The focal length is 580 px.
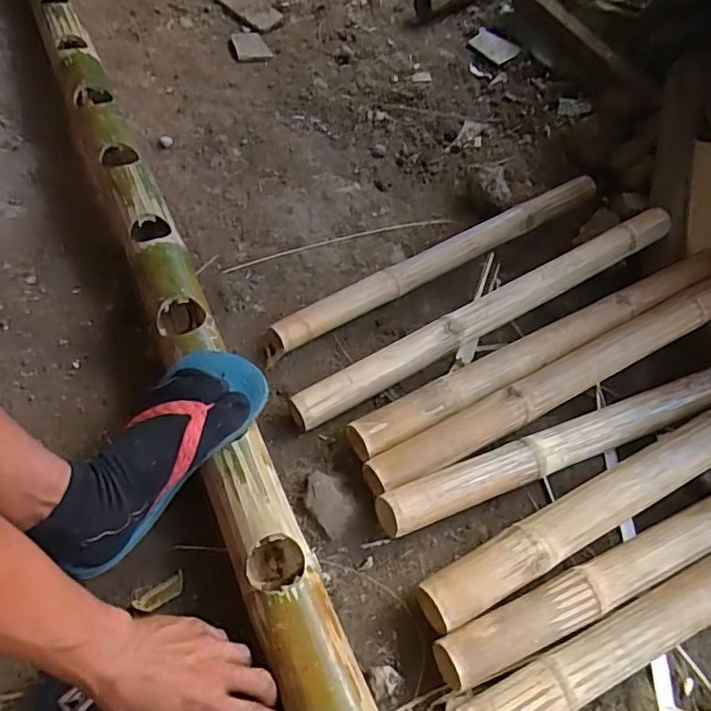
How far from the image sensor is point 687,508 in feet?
2.203

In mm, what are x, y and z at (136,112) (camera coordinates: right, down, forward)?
(-418, -465, 1101)

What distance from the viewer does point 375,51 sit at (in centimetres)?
137.1

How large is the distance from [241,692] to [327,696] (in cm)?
6.9

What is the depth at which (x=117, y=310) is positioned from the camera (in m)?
0.750

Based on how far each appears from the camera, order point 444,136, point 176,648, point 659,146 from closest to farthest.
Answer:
point 176,648
point 659,146
point 444,136

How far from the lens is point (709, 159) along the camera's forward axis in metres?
1.008

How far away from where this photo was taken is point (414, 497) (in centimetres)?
58.1

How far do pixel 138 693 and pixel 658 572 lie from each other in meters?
0.508

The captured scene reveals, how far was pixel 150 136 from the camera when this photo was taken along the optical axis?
1025mm

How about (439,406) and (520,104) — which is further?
(520,104)

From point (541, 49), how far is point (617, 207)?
65.1 cm

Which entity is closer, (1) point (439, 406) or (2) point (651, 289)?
(1) point (439, 406)

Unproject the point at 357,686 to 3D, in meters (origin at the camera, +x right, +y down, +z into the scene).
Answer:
(0.002, 0.274, 0.478)

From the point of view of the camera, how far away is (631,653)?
21.30 inches

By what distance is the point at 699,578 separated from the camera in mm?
601

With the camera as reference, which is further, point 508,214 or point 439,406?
point 508,214

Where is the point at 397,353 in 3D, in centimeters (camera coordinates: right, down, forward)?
(5.2, -0.2, 71.7)

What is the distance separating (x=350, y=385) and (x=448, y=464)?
5.70 inches

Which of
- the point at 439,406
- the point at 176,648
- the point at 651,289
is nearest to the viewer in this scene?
the point at 176,648

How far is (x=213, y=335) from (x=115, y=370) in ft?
0.465

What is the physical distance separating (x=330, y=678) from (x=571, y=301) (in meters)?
0.658

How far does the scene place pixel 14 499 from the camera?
448mm
